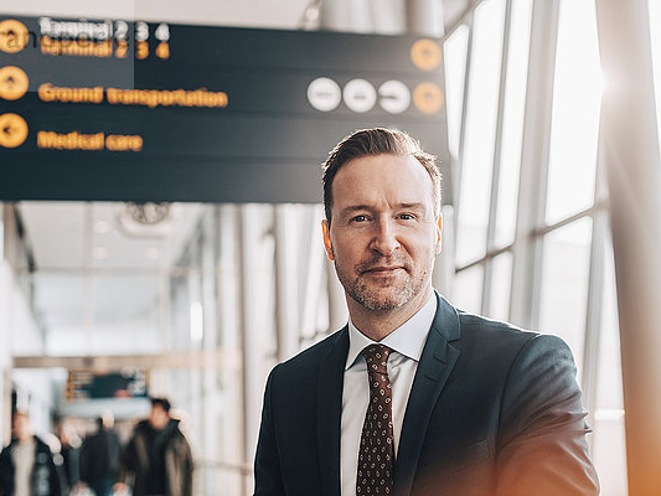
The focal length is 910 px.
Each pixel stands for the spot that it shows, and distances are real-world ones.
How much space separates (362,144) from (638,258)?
191 centimetres

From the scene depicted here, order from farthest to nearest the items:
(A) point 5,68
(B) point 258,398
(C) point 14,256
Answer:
1. (C) point 14,256
2. (B) point 258,398
3. (A) point 5,68

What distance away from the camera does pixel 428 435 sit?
4.65ft

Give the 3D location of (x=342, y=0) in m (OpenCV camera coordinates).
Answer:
(0.10, -1.92, 7.07)

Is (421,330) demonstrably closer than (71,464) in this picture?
Yes

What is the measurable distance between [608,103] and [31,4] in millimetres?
2435

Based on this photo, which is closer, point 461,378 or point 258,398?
point 461,378

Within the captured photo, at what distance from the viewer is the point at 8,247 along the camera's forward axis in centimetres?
1591

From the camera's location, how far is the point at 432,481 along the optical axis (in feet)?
4.54

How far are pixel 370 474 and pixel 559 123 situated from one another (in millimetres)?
4491

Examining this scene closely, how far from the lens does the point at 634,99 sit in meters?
3.14

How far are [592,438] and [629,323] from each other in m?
1.89

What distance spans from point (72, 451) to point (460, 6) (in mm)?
9607

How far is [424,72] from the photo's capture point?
14.9 feet

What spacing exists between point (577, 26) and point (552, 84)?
40cm

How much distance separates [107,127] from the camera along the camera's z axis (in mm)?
4124

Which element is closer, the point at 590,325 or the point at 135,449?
the point at 590,325

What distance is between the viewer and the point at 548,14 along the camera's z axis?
5717 mm

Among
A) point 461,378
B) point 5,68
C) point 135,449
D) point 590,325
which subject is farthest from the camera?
point 135,449

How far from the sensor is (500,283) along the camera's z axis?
621 centimetres

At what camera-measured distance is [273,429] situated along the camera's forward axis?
1.67 metres

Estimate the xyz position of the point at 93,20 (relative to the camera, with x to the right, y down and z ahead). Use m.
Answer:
(-1.06, -1.01, 4.05)

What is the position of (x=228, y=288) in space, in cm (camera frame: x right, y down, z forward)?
(-187, 74, 1674)
